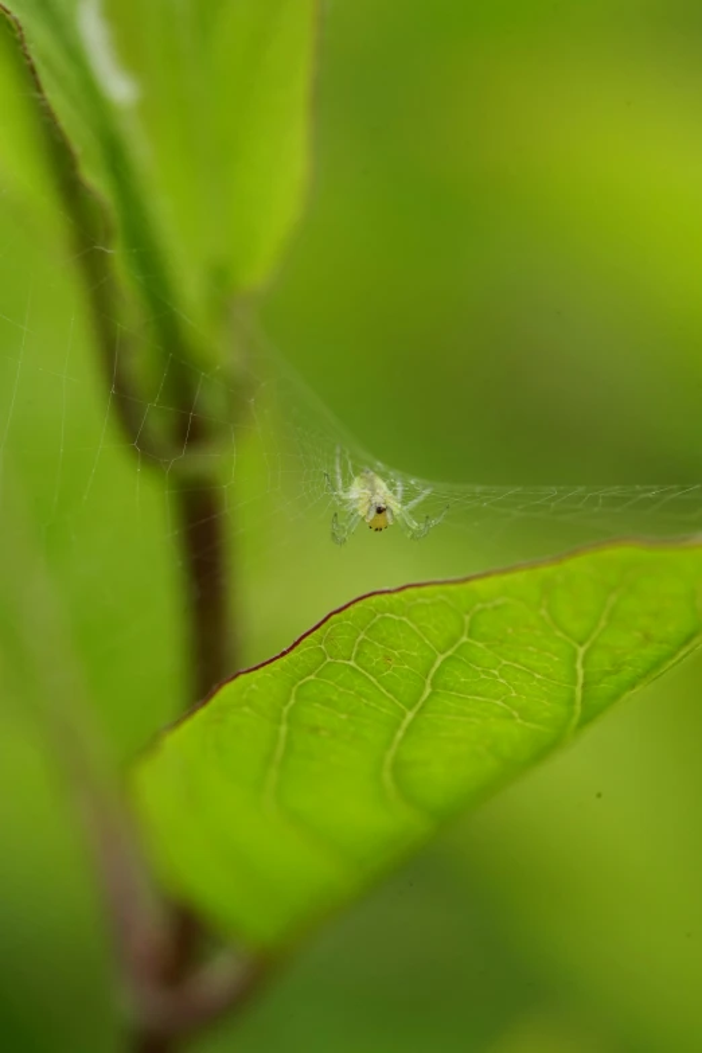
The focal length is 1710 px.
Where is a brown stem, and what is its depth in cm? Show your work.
Pixel: (207, 582)
Edge pixels: (199, 483), (210, 690)
Size in pixels = sqrt((210 - 199)**2 + (690 - 483)**2) = 207 px
True size ~ 1.6 cm
Distance from the camera = focal length * true size / size in pixels = 1710 * 1.6 / 207 = 13.2 cm
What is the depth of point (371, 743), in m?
0.12
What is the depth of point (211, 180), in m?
0.13
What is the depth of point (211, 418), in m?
0.13
